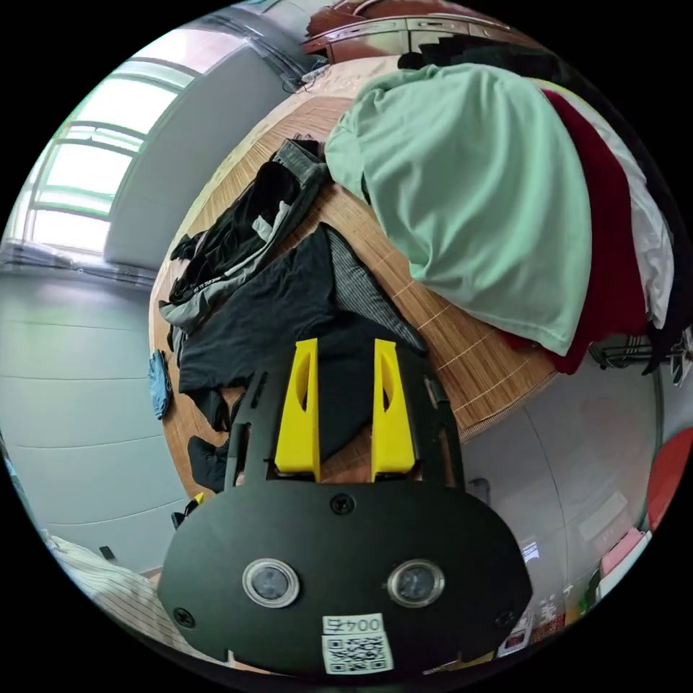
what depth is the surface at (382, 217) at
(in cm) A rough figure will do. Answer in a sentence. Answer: The depth is 20 cm.
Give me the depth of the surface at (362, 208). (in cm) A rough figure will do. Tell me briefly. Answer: Estimated at 34 cm.
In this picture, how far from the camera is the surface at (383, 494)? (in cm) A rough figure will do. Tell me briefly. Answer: Close to 5 cm.
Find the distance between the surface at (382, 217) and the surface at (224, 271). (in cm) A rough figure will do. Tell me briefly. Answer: Around 50 cm, point to point.
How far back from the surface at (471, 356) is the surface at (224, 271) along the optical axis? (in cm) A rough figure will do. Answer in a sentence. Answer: That's about 25 cm.
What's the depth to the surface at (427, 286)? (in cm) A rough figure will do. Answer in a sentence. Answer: It's roughly 24 cm from the lens.
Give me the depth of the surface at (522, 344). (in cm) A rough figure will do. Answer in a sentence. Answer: It's 21 cm away.
